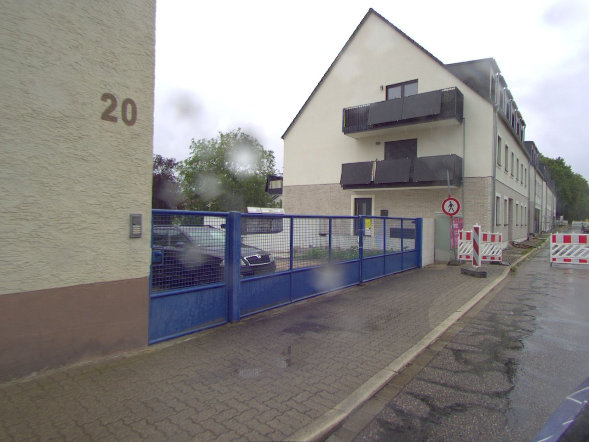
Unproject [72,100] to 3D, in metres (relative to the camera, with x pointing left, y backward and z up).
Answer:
(2.06, -3.32, 1.08)

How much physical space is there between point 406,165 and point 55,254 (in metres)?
16.3

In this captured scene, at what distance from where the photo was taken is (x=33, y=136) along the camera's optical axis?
3.11 meters

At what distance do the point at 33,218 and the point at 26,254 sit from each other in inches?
11.9

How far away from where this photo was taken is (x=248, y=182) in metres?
42.8

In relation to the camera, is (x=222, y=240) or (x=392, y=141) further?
(x=392, y=141)

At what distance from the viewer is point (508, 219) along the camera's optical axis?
20547 mm

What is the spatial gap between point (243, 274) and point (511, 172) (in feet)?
63.2

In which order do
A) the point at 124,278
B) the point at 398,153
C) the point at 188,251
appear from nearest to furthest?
the point at 188,251 < the point at 124,278 < the point at 398,153

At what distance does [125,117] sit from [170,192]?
1635 inches

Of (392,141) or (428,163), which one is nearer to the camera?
(428,163)

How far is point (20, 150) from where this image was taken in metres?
3.03

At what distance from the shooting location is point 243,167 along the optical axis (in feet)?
149

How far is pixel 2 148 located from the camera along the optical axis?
9.64ft

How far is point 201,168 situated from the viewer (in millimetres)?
44740

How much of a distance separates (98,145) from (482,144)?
17.1 metres

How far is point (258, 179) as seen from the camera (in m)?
44.3

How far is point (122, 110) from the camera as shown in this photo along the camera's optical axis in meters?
3.71

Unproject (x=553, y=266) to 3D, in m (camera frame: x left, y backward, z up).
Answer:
(-8.66, -12.50, -1.44)

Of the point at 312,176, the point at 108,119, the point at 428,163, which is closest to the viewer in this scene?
the point at 108,119

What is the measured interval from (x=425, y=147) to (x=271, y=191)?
10583 millimetres

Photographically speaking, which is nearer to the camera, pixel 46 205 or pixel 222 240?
pixel 46 205

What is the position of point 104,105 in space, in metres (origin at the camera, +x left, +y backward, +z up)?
(1.88, -3.56, 1.10)
